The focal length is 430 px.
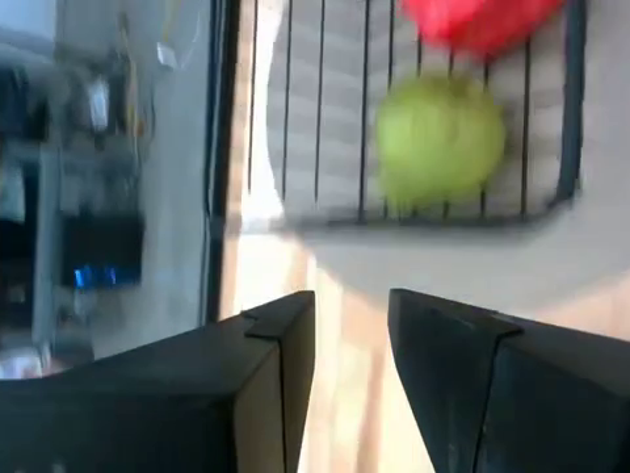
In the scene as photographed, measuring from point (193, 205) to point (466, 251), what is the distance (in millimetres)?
1708

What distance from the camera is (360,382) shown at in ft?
1.11

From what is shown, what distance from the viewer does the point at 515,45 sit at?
268 millimetres

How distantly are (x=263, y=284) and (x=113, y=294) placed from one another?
231.0 centimetres

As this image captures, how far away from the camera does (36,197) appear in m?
2.18

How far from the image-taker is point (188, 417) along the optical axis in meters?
0.04

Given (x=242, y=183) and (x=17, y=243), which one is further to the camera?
(x=17, y=243)

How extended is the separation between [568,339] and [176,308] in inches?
79.10

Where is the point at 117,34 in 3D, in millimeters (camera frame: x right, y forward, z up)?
(-1129, 2395, 1150)

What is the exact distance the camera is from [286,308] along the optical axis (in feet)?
0.29

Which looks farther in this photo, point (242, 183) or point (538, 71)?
point (242, 183)

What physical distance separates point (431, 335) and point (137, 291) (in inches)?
92.60

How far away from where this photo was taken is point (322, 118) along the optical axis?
38.4 centimetres

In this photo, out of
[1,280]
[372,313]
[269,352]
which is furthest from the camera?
[1,280]

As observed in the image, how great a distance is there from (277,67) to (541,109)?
0.874 feet

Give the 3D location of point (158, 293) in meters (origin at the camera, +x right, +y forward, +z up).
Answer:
(-0.764, 2.049, -0.278)

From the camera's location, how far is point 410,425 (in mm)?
304

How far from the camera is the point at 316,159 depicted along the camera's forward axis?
1.269 feet

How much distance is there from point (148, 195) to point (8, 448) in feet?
7.51

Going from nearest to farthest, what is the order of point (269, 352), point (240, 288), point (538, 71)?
point (269, 352), point (538, 71), point (240, 288)

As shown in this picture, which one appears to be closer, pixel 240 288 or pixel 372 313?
pixel 372 313

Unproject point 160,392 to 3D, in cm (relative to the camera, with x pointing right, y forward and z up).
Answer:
(-1.5, 4.0, -1.5)

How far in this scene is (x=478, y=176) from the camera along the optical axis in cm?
22.9
